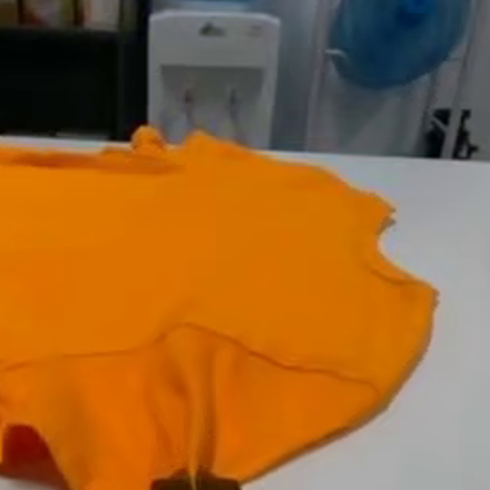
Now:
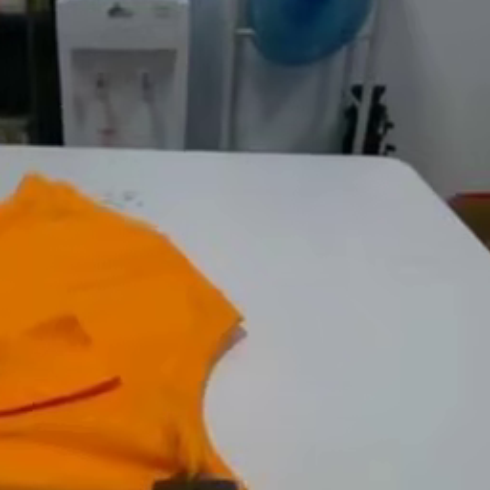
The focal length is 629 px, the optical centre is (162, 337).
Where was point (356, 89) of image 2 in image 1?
[442, 112]
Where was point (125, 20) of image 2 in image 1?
[216, 38]
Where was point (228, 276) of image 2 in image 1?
[408, 264]
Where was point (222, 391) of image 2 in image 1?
[449, 367]
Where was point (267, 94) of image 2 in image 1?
[347, 115]
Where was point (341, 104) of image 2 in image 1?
[423, 127]
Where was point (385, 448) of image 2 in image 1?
out of view
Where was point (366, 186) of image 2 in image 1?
out of view
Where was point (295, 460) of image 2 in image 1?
out of view
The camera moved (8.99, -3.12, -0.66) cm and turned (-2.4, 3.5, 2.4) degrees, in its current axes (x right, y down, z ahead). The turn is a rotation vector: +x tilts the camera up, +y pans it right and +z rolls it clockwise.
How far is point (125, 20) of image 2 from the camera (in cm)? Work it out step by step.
Same point in image 1: (216, 38)
Lens distortion: small
Corrected for the turn = (216, 38) rotated by (2.4, -3.5, -2.4) degrees = (165, 5)
Disparity in x = 165 − 125 = 40 px
Pixels from centre = 165 − 162 = 3 px
Depth = (focal length × move right − pixels from centre × move ahead) ÷ disparity = (629 × 8.99 − 3 × (-0.66)) ÷ 40 = (5654.71 − (-1.98)) ÷ 40 = 5656.69 ÷ 40 = 141.4 cm
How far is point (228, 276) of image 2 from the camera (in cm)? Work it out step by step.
Same point in image 1: (408, 264)
Lens distortion: small
Corrected for the turn = (408, 264) rotated by (2.4, -3.5, -2.4) degrees = (362, 230)
Disparity in x = 362 − 228 = 134 px
Pixels from centre = 362 − 162 = 200 px
Depth = (focal length × move right − pixels from centre × move ahead) ÷ disparity = (629 × 8.99 − 200 × (-0.66)) ÷ 134 = (5654.71 − (-132)) ÷ 134 = 5786.71 ÷ 134 = 43.2 cm
